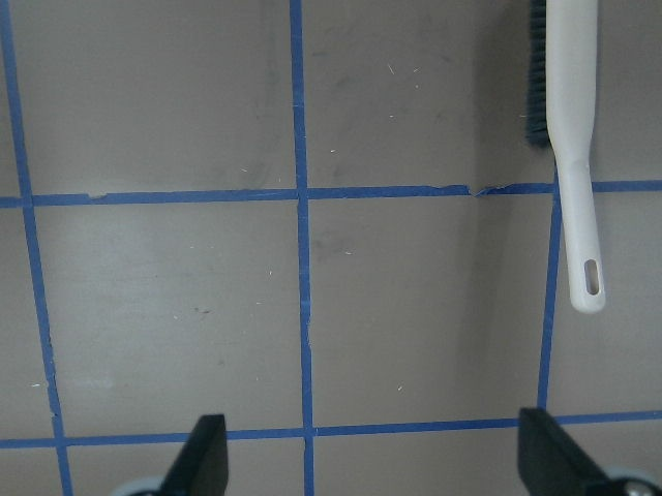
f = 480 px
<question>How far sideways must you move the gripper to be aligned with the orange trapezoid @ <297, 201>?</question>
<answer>This photo doesn't show any orange trapezoid.</answer>
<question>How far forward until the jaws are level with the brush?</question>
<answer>0.231 meters</answer>
